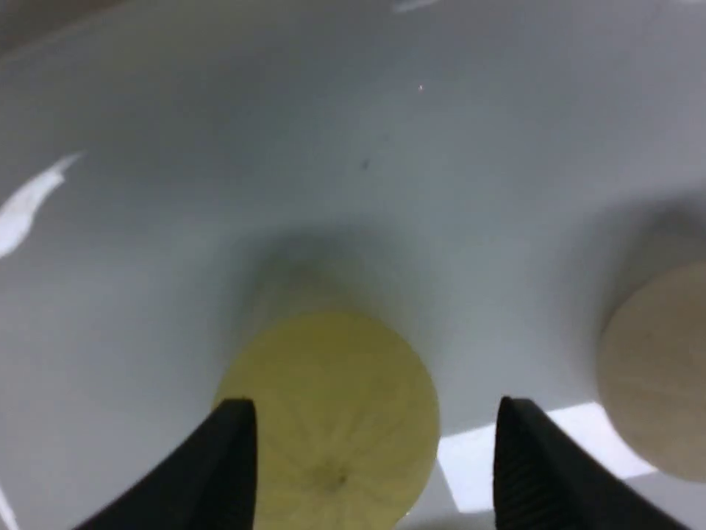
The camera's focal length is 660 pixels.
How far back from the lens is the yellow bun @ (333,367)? 13.4 cm
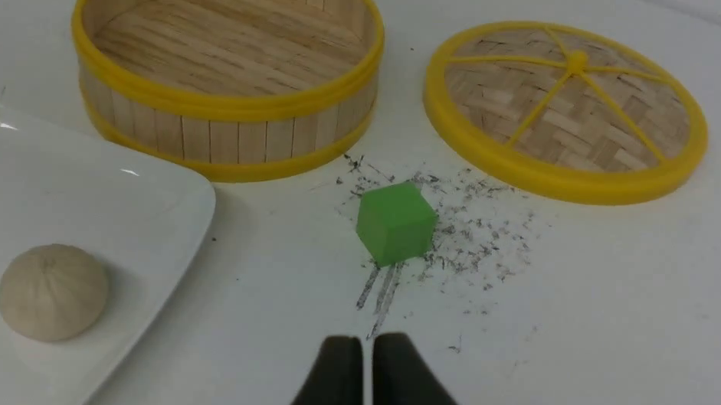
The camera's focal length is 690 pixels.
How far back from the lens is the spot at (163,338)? 37.0 cm
